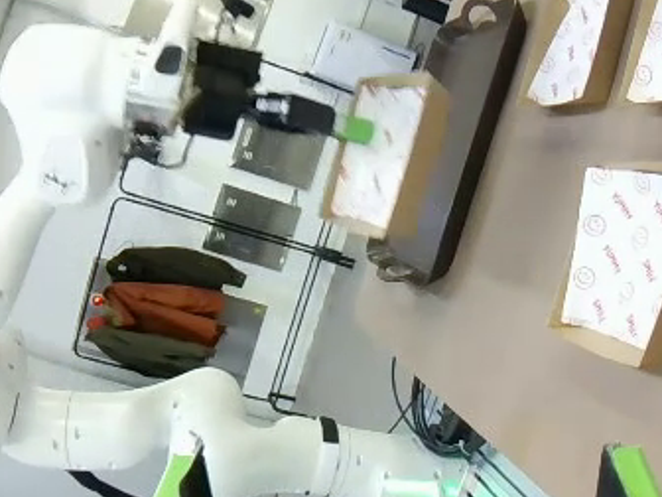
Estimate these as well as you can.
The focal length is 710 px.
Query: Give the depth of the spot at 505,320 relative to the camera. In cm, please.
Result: approx. 69.4 centimeters
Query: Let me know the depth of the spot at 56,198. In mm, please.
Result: approx. 646 millimeters
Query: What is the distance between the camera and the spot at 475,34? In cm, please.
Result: approx. 98.4 centimeters
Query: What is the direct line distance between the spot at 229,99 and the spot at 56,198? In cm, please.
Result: approx. 19.2 centimeters
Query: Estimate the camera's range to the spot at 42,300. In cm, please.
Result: approx. 399.4 centimeters
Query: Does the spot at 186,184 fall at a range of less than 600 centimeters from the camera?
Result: yes
